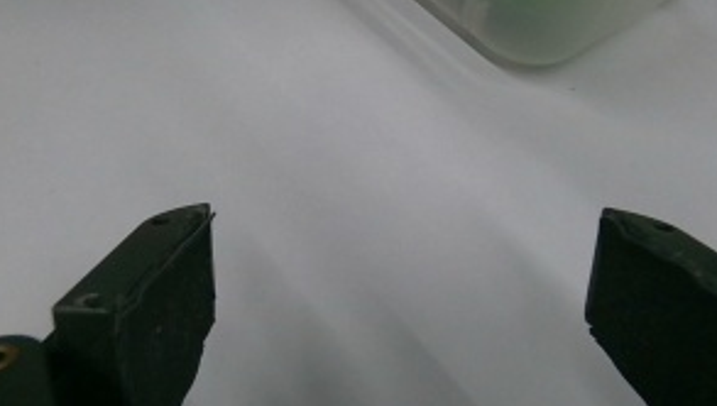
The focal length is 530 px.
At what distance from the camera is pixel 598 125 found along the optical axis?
0.621 feet

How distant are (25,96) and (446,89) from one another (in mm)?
137

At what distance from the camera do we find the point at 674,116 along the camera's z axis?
0.198m

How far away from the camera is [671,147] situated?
188mm

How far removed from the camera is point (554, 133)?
184mm

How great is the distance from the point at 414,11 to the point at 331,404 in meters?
0.154

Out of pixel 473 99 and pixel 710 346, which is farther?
pixel 473 99

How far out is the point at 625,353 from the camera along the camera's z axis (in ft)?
0.290

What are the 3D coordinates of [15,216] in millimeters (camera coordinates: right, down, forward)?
(-90, 4, 138)

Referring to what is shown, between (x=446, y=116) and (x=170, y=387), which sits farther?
(x=446, y=116)

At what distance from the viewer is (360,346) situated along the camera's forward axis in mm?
132

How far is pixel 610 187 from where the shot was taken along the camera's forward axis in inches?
6.84

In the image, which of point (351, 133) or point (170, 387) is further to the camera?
point (351, 133)

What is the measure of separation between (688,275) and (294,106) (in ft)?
0.414

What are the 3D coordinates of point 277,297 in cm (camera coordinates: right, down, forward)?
(-2.1, 2.4, 13.6)

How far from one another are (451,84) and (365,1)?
52 millimetres

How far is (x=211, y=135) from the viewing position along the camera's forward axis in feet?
0.532

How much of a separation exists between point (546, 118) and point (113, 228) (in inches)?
5.68

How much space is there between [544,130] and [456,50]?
4.6 cm

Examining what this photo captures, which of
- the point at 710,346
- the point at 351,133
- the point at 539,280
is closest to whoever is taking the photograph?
the point at 710,346

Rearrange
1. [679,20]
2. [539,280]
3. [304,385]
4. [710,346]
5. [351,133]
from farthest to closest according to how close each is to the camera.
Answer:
[679,20] → [351,133] → [539,280] → [304,385] → [710,346]

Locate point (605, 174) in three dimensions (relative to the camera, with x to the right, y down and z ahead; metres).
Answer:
(0.082, -0.009, 0.177)

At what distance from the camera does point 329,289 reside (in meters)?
0.139
